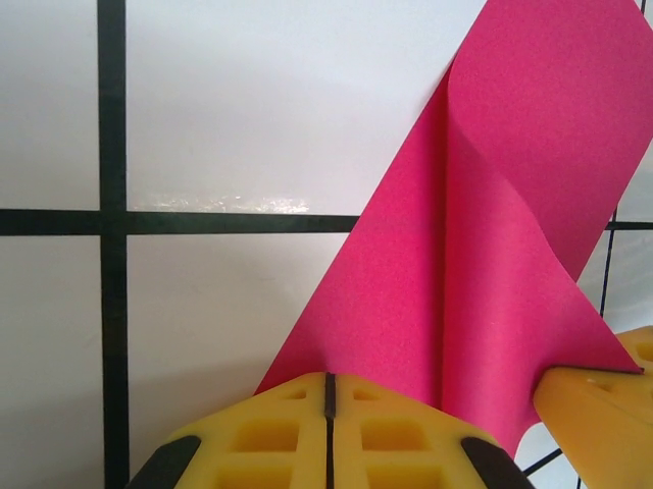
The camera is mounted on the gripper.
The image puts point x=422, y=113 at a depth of 102 millimetres.
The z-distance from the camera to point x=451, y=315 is 111 millimetres.
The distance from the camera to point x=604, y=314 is 187 millimetres.
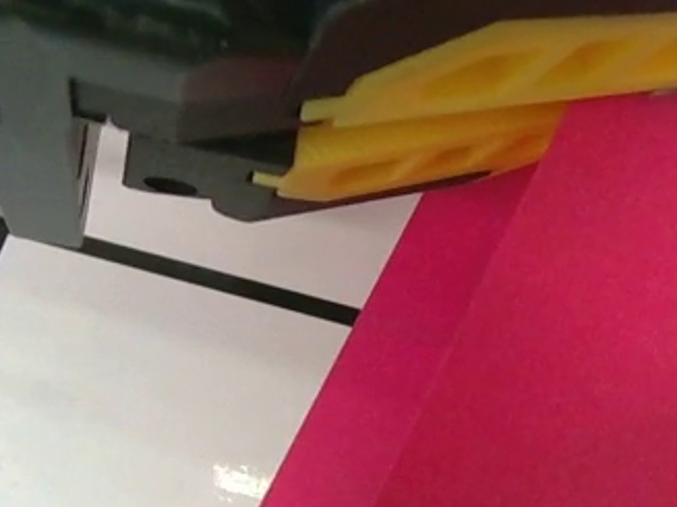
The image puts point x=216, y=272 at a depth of 170 millimetres.
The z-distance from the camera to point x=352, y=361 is 155 millimetres.
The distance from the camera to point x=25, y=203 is 85 millimetres.
